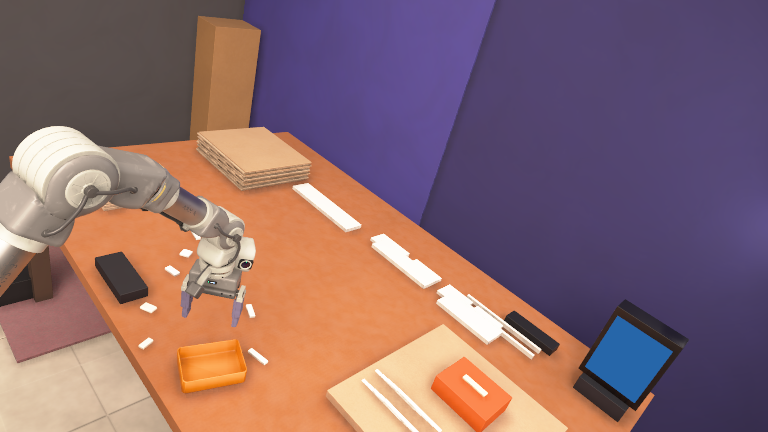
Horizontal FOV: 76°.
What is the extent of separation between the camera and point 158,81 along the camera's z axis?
10.544 feet

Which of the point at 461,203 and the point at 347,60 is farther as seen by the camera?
the point at 347,60

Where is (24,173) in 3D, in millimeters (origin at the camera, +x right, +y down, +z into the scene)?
(-442, -52, 604)

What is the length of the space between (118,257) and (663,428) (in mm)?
2124

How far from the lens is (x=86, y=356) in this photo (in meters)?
2.089

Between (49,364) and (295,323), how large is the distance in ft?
3.983

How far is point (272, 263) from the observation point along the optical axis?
70.15 inches

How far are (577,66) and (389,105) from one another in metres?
1.005

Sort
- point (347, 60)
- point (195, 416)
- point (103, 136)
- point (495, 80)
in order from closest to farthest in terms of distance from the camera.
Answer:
1. point (195, 416)
2. point (495, 80)
3. point (347, 60)
4. point (103, 136)

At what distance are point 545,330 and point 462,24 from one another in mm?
1372

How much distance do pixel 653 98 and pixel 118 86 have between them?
2944 millimetres

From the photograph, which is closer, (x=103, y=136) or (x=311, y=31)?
(x=311, y=31)

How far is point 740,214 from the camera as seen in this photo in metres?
1.654

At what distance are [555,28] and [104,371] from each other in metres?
2.317

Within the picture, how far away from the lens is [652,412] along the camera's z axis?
198.6cm

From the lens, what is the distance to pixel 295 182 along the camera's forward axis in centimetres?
235.7

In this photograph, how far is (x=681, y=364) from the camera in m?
1.875

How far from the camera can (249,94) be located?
341.3cm

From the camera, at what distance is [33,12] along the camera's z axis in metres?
2.575

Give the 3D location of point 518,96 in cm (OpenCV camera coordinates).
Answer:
(58.0, -51.6, 212.3)

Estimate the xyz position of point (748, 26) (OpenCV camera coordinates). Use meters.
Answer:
(1.145, -0.595, 1.545)

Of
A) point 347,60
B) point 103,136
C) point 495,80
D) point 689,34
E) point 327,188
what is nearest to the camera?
point 689,34

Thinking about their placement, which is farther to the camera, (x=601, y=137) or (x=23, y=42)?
(x=23, y=42)
